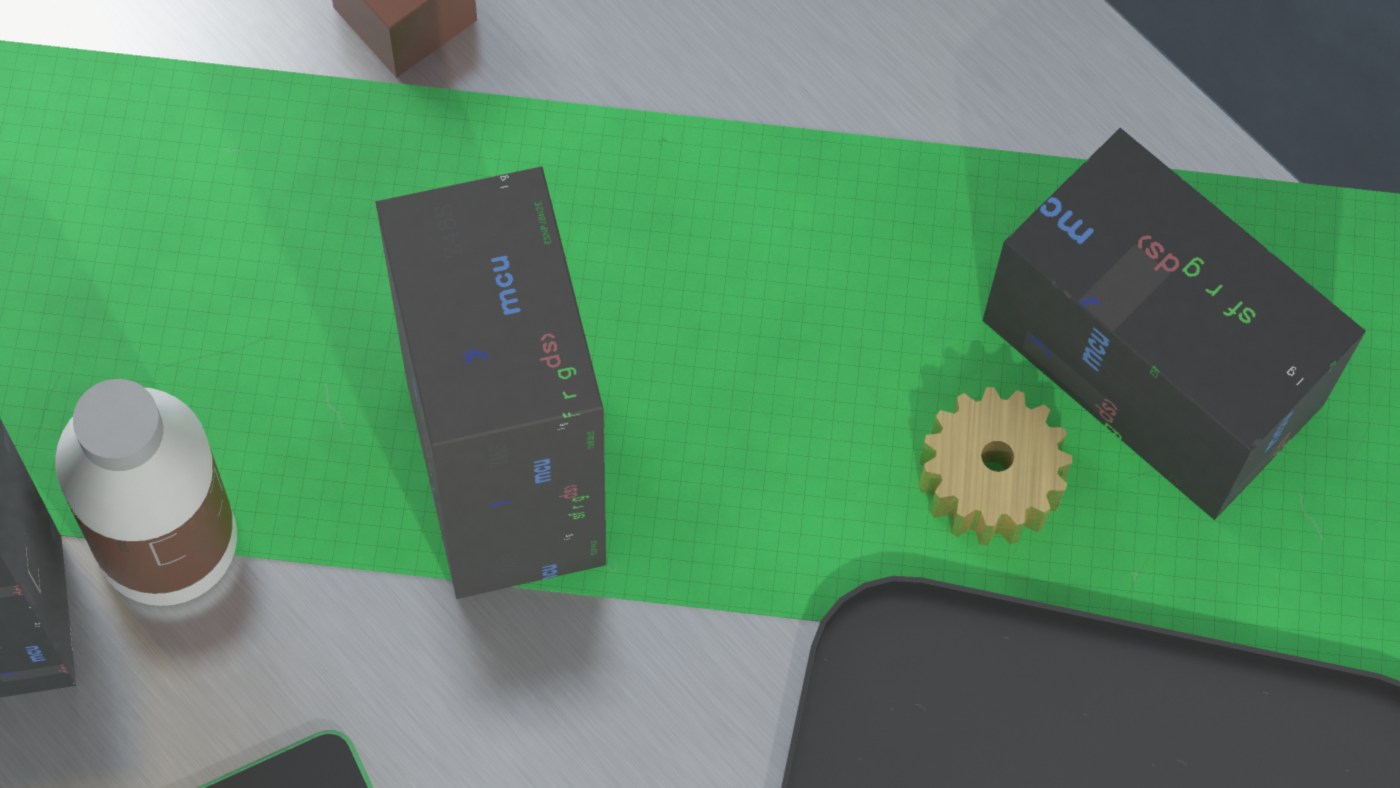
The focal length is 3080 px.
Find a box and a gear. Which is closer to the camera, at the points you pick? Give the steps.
Box: pixel (498, 379), depth: about 105.1 cm
Gear: pixel (1001, 444), depth: about 120.4 cm
Compare the depths: 105.1 < 120.4
Closer: box
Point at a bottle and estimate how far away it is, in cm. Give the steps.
Location: (146, 493)
Edge pixels: (76, 518), (215, 463)
Apparent size = sqrt((215 - 76)^2 + (518 - 463)^2) = 149 px
Physical size: about 5.3 cm
Depth = focal length * physical size / apparent size = 3080 * 5.3 / 149 = 109.6 cm
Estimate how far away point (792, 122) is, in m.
1.28
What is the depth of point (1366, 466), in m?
1.23
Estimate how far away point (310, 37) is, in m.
1.29
